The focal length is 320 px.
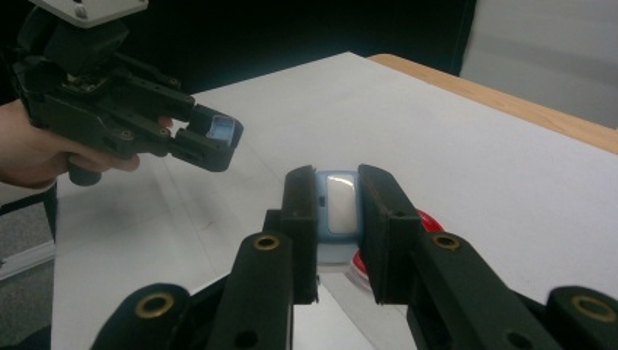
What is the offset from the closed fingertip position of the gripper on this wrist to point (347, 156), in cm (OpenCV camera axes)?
(3.4, -2.6, 23.2)

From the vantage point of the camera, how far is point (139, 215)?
294mm

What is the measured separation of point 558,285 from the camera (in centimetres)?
21.4

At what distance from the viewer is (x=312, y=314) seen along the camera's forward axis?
208 mm

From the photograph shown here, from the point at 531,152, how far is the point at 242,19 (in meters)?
0.615

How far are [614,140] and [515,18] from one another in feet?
4.128

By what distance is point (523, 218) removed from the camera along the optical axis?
0.262 m

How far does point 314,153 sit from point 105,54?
0.211m

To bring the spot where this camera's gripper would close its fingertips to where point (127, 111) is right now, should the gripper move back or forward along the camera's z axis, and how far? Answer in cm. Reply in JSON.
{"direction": "forward", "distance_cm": 9.1}

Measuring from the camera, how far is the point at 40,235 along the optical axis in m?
1.313

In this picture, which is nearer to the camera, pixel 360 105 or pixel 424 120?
pixel 424 120

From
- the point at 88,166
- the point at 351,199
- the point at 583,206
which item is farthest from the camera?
the point at 583,206

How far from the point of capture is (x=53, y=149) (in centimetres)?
21.1

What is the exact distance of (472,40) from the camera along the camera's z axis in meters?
1.494

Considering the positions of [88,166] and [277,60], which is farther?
[277,60]

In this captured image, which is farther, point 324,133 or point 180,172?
point 324,133

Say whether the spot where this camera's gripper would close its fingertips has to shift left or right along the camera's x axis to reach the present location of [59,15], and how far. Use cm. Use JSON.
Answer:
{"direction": "left", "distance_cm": 13.3}

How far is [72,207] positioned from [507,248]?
1.274ft

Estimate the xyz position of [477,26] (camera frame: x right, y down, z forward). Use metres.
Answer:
(0.782, -0.683, 1.455)

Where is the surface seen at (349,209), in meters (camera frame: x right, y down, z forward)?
(0.010, 0.009, 0.082)

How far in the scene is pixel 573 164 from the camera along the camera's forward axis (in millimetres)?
312

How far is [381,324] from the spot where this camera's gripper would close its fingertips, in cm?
13.1

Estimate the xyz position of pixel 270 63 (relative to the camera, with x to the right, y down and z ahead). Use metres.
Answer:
(-0.093, -0.271, 0.774)

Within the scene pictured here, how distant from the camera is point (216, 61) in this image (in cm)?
66.9

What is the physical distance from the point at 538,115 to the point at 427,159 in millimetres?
218

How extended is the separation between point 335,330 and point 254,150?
22.3 cm

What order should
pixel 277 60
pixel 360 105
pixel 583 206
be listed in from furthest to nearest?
pixel 277 60
pixel 360 105
pixel 583 206
